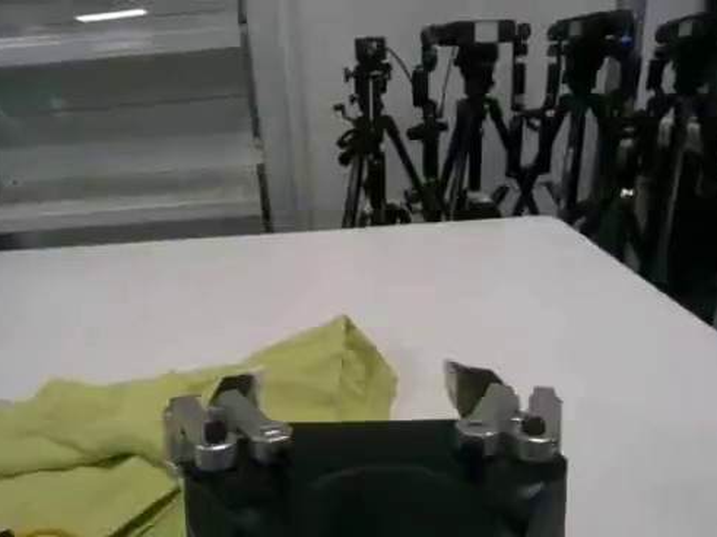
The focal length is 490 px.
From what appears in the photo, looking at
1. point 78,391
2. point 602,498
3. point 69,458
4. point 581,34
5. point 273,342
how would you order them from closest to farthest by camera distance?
1. point 602,498
2. point 69,458
3. point 78,391
4. point 273,342
5. point 581,34

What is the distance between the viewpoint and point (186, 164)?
1.445 meters

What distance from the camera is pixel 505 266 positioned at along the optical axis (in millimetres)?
531

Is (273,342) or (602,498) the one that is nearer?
(602,498)

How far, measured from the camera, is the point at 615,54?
1.064 metres

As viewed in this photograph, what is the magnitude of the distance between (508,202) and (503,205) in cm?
2.5

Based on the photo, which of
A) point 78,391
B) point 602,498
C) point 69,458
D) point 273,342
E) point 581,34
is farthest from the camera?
point 581,34

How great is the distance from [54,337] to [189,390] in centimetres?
19.0

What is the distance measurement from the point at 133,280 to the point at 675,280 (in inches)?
53.89

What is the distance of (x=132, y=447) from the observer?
11.40 inches

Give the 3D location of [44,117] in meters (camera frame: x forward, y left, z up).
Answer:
(1.388, 0.918, 0.441)

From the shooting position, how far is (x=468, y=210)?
4.194 ft

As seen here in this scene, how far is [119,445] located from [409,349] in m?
0.218

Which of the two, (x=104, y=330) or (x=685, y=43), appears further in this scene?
(x=685, y=43)

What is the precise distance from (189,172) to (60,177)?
1.357 feet

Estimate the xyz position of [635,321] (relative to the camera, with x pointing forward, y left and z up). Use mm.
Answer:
(409, -234, -45)

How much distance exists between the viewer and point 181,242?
666 millimetres

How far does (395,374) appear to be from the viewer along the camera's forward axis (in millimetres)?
340

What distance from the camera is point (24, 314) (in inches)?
19.32

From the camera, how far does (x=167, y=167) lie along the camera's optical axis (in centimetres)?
144.5

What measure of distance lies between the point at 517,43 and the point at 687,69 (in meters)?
0.414

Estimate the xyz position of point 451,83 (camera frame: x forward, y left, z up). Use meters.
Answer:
(1.325, -0.253, 0.500)

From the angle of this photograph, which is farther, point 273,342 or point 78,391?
point 273,342
